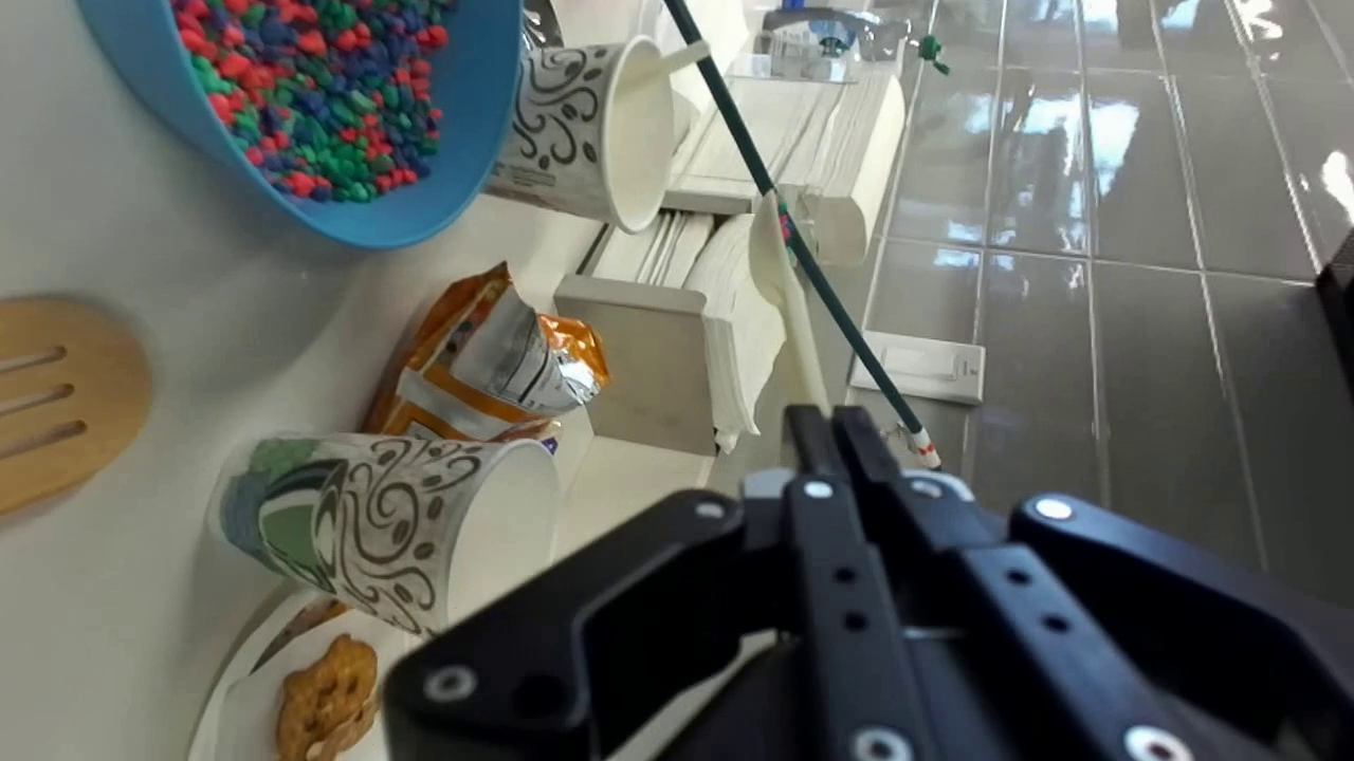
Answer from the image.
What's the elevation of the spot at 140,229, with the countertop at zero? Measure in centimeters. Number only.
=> 0.0
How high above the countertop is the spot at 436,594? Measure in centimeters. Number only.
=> 10.8
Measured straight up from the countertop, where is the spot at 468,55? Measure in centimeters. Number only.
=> 4.6
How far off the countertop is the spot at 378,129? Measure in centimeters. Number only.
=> 3.8
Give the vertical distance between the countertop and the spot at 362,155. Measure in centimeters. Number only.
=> 3.9
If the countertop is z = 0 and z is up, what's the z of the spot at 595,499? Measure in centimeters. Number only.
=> 2.2
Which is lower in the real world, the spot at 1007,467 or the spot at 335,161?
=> spot at 335,161
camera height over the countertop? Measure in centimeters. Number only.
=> 24.5
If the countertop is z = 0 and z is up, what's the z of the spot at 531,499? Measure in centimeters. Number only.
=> 10.7
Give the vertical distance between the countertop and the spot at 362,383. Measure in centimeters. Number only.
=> 0.0
